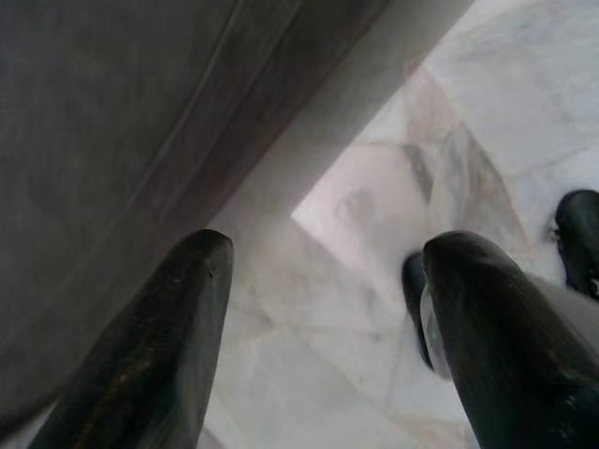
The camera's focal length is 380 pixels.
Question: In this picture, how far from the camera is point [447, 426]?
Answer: I'd estimate 65.0 cm.

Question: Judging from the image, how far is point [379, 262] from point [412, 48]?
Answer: About 35.2 cm apart.

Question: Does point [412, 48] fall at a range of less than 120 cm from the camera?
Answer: Yep

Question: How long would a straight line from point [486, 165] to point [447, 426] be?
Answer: I get 44.5 cm.

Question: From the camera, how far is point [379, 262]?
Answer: Roughly 64.3 cm.

